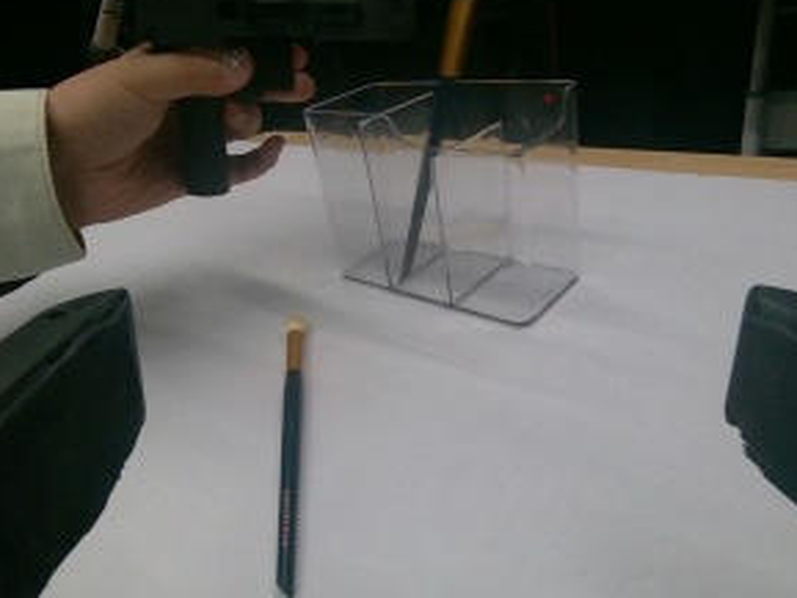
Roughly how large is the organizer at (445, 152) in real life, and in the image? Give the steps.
Physical size ≈ 13.3 cm
Edges: (326, 202), (577, 202)
Size in the image = 577 - 326 = 251 px
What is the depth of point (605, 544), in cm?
17.8
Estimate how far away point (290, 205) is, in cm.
49.5
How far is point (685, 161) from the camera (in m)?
0.487
